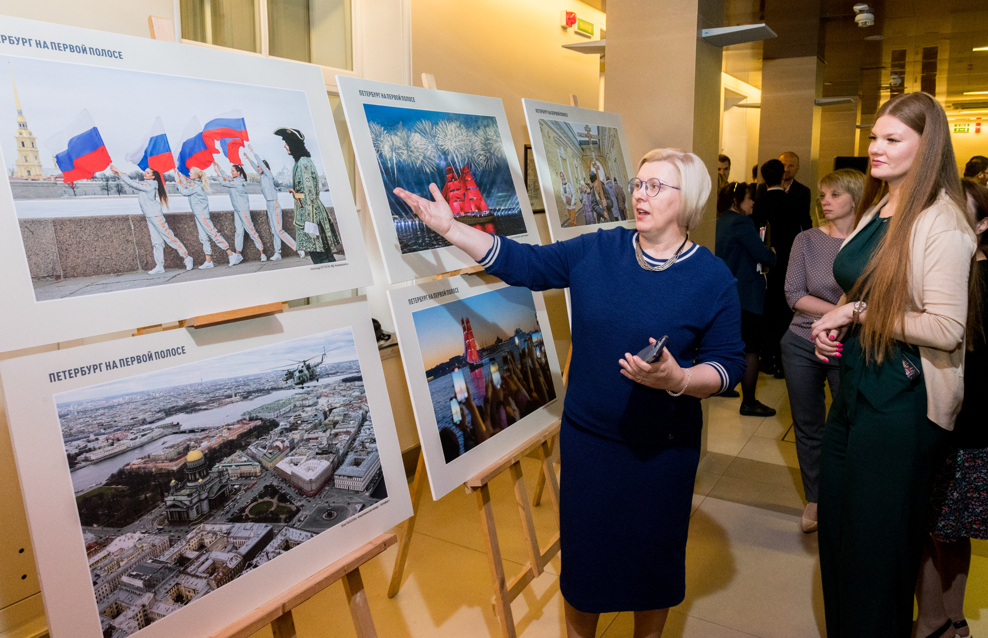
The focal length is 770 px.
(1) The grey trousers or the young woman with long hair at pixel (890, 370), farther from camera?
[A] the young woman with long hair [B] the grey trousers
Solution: B
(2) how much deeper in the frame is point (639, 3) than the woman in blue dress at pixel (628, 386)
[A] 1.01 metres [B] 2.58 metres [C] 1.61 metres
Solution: C
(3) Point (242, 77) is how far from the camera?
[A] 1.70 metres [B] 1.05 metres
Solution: A
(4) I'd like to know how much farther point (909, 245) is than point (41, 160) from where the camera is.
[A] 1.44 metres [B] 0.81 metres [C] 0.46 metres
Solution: C
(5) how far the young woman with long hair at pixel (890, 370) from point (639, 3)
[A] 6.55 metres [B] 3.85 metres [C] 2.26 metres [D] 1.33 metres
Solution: C
